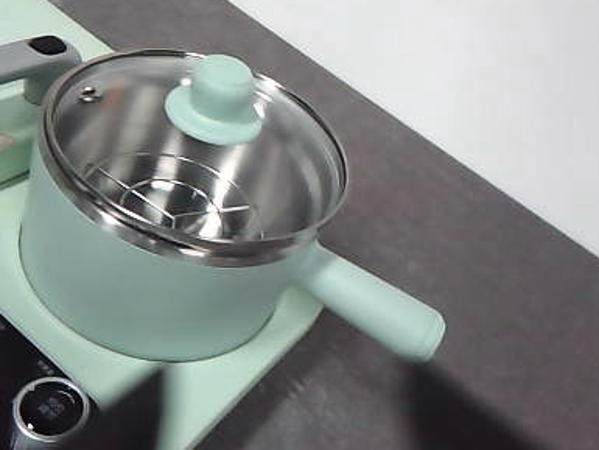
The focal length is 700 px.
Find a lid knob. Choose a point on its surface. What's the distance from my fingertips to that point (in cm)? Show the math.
Where the fingertips would meet: pixel (292, 382), depth ≈ 12.3 cm
Lid knob: pixel (209, 108), depth ≈ 33.9 cm
Ahead = object depth - fingertip depth = 33.9 - 12.3 = 21.6 cm
Right of the fingertips ≈ -3.8 cm
Down from the fingertips ≈ -8.1 cm
Total distance = √(ahead² + right² + down²) = √(21.6² + (-3.8)² + (-8.1)²) = 23.4 cm
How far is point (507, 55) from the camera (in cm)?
67.8
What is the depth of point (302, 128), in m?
0.403
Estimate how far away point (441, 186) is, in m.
0.692
